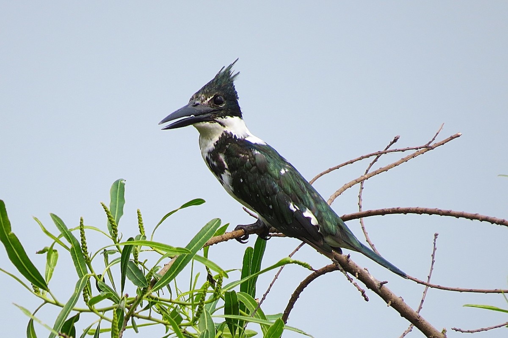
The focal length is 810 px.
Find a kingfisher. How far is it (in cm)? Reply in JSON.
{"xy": [262, 172], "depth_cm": 71.5}
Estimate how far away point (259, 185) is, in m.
0.71
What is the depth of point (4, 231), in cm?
48.2
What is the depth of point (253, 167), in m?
0.72
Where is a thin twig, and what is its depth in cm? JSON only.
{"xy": [374, 155], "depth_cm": 71.7}
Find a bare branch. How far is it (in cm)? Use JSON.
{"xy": [389, 167], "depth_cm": 71.6}
